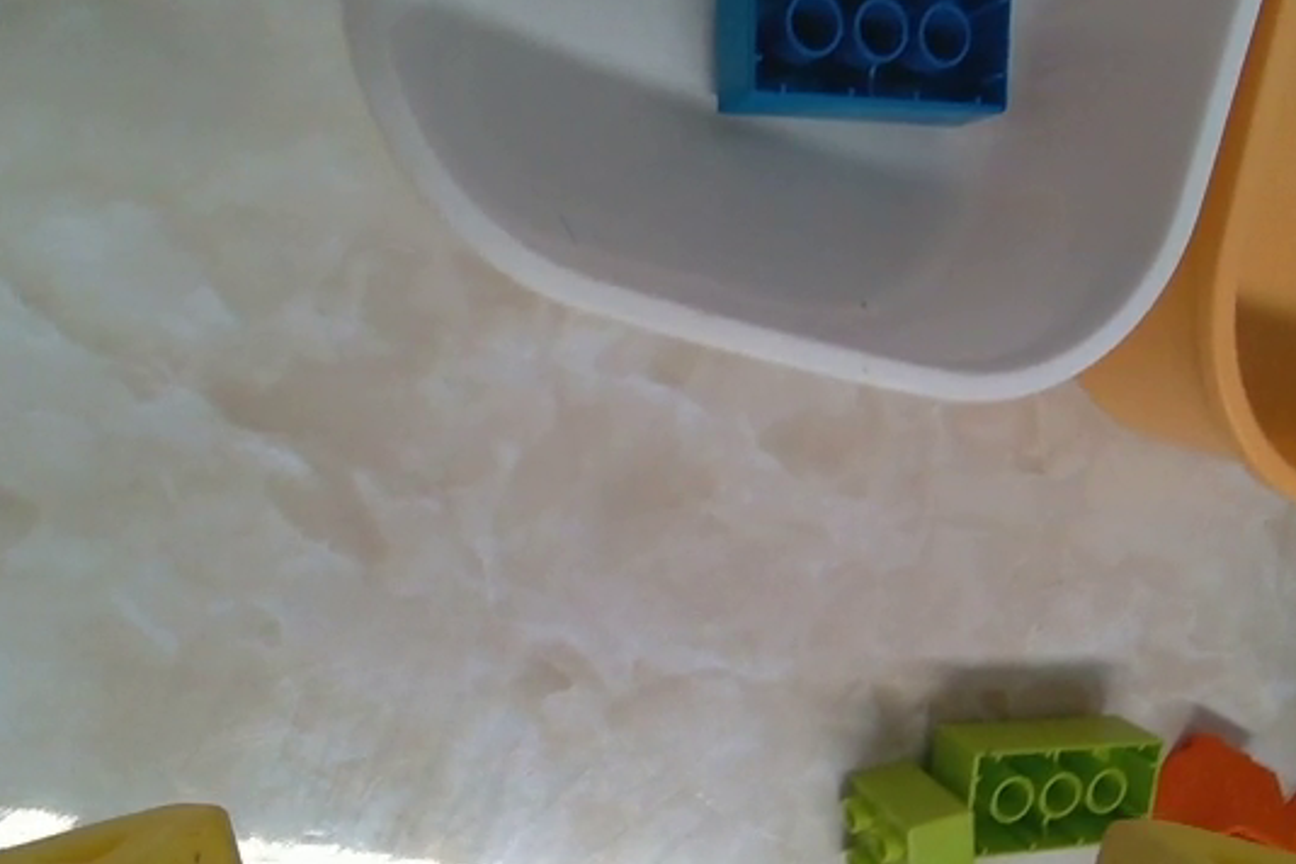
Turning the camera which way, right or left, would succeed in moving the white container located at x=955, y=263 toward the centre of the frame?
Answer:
right
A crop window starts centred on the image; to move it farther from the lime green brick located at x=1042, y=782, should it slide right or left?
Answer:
left
